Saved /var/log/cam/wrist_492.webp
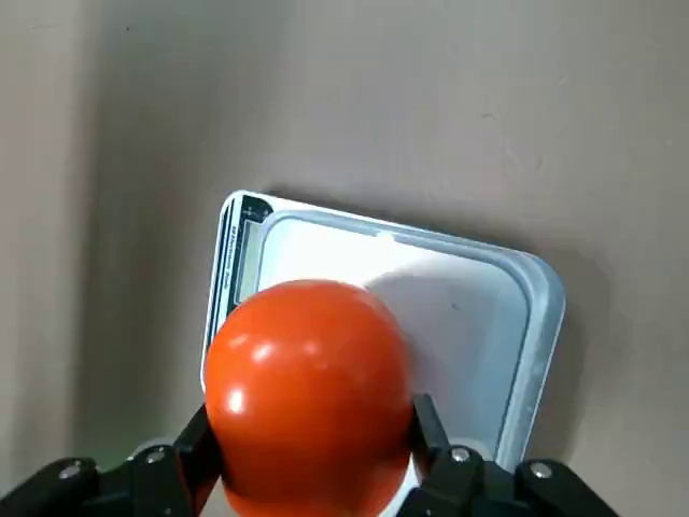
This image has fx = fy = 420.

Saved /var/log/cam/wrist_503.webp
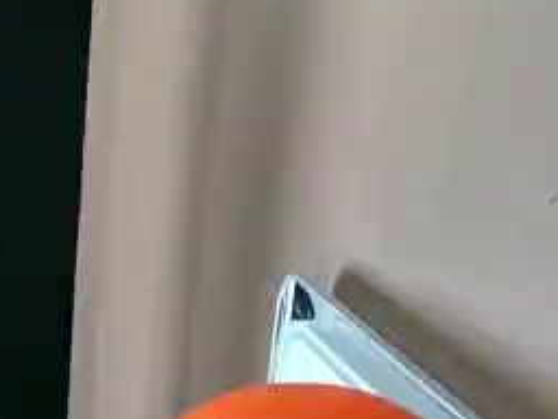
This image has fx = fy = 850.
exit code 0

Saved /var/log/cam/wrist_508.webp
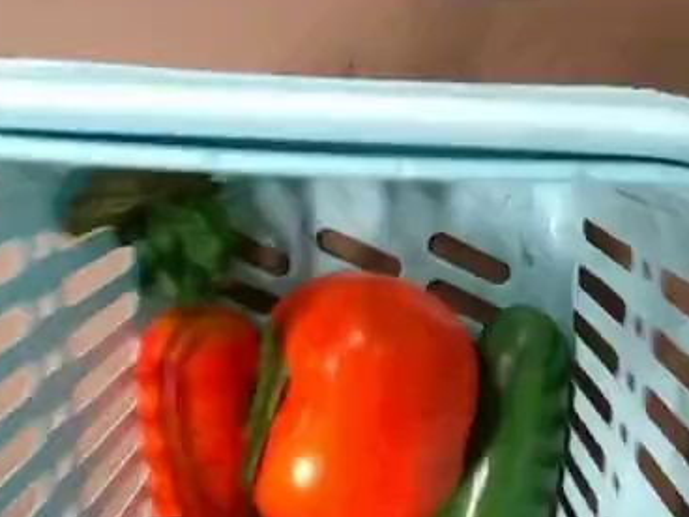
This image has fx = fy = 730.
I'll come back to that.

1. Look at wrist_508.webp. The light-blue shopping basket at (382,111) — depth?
~108mm
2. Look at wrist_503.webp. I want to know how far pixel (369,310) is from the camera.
~317mm
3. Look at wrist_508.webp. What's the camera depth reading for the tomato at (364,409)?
~200mm
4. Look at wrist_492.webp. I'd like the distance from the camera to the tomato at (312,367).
~115mm
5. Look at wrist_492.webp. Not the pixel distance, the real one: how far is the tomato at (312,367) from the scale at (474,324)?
~88mm
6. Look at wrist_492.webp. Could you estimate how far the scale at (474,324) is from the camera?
~175mm
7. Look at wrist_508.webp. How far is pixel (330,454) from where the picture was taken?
~202mm
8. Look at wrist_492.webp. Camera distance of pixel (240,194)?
~258mm
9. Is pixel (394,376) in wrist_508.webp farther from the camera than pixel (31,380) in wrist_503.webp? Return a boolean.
false
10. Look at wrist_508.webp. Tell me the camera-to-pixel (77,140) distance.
~116mm
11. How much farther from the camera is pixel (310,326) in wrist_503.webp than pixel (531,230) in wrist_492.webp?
103mm
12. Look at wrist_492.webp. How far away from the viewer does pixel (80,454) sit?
~432mm
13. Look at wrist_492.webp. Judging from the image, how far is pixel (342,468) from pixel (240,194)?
~184mm
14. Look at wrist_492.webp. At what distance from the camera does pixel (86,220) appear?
~401mm
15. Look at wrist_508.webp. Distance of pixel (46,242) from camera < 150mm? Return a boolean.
false
